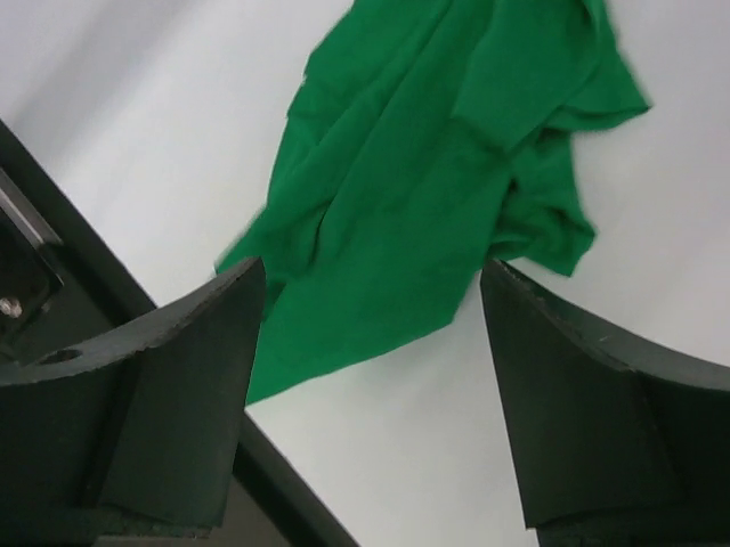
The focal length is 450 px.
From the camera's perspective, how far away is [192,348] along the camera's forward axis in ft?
0.307

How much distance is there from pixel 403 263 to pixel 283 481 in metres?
0.169

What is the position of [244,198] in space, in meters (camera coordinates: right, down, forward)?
(-0.100, -0.064, 0.361)

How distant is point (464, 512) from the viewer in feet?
0.889

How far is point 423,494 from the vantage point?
0.279m

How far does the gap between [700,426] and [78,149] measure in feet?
1.636

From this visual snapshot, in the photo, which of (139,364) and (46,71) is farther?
(46,71)

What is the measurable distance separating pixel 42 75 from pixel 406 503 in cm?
53.4

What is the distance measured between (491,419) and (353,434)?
92mm

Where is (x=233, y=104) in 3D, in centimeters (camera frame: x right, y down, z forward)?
(-11.8, -15.4, 38.8)

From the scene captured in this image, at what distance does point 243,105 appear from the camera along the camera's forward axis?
1.265 ft

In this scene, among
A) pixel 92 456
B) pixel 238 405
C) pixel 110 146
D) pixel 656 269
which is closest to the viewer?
pixel 92 456

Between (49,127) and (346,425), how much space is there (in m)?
0.411

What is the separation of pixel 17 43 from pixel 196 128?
269mm

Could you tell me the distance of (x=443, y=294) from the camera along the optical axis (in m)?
0.285

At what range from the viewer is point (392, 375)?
0.987ft

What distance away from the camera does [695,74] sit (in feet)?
0.994

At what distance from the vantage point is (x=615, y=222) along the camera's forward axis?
0.958 ft

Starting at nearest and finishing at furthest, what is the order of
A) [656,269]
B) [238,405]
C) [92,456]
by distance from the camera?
1. [92,456]
2. [238,405]
3. [656,269]

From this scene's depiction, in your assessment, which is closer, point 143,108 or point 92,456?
point 92,456

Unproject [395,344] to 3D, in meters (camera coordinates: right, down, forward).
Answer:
(0.019, 0.044, 0.287)

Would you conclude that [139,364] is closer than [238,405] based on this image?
Yes

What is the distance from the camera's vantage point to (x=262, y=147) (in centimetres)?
36.9
